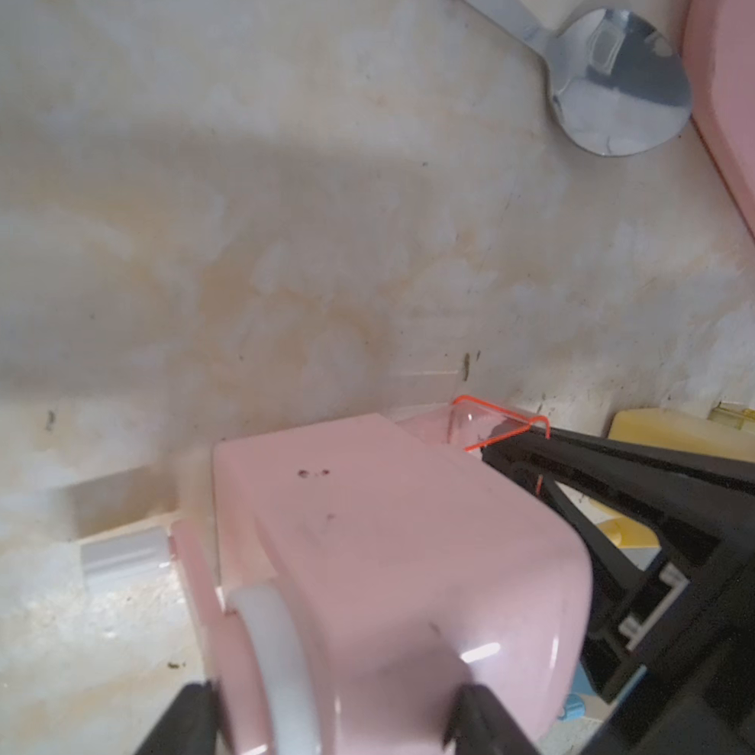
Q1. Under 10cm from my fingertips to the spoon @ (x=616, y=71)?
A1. no

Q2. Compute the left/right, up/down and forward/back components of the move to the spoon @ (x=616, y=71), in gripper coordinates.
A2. right: 9.3cm, up: 10.0cm and forward: 11.9cm

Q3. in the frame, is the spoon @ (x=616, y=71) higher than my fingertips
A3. yes

